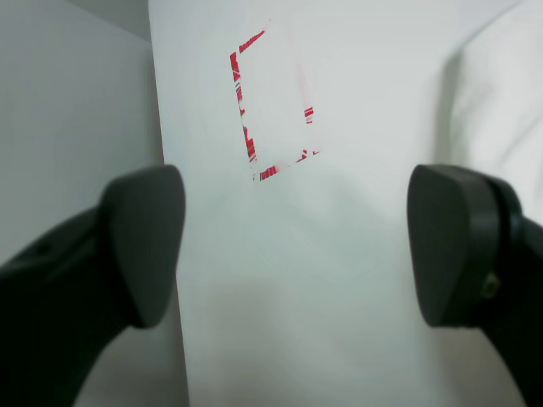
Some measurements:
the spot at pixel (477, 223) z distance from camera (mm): 70
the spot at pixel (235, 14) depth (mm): 435
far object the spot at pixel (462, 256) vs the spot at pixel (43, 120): spot at pixel (43, 120)
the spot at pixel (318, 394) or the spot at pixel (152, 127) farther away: spot at pixel (152, 127)
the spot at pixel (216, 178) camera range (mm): 422
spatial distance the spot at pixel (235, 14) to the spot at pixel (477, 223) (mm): 431
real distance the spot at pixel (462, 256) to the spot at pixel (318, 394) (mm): 263
